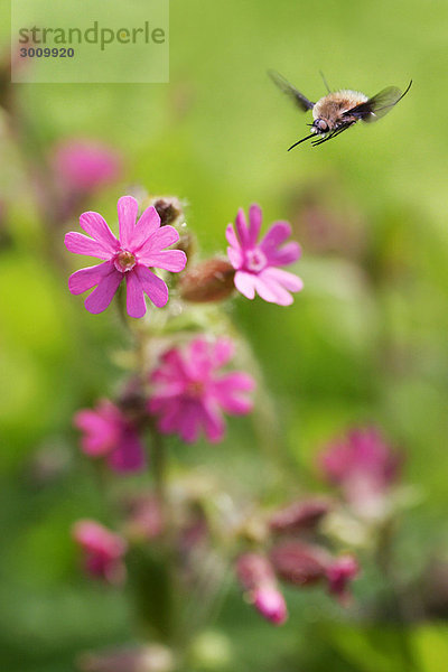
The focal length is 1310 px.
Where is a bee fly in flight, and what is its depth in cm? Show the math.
Position in the image: (339, 108)
Edges: (300, 109), (404, 95)
Apparent size = sqrt((404 - 300)**2 + (109 - 95)**2) = 105 px
Actual size ~ 1.8 cm
Distance = focal length * actual size / apparent size = 1310 * 1.8 / 105 = 22.5 cm
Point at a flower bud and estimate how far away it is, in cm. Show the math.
Position in the image: (261, 587)
Edges: (244, 554), (280, 624)
Apparent size = sqrt((280 - 244)**2 + (624 - 554)**2) = 79 px
Actual size ~ 1.5 cm
Distance = focal length * actual size / apparent size = 1310 * 1.5 / 79 = 24.9 cm
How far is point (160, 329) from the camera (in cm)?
24.6
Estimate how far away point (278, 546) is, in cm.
27.3
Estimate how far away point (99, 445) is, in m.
0.259
